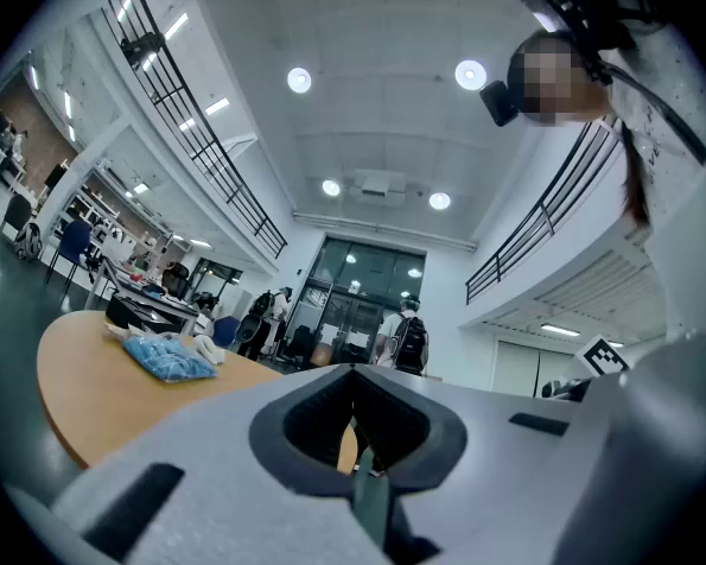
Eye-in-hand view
[request] What depth does the camera see the surface at column 449, row 216 at? Use m.
[reply] Somewhere near 4.5m.
[request] Give me the range from the camera to the surface at column 508, row 323. Use m.
[reply] It's roughly 3.6m from the lens.
[request] The surface at column 408, row 177 closer than 5.7m to the lens?
[reply] yep
[request] At what distance from the camera does the surface at column 239, row 125 appear? Use m.
[reply] Roughly 3.0m.
[request] From the camera, how far is the surface at column 228, row 181? Use m.
[reply] 3.2m.
[request] How far away does the surface at column 231, row 268 sit from the point where this was shot? Use m.
[reply] Approximately 5.2m.
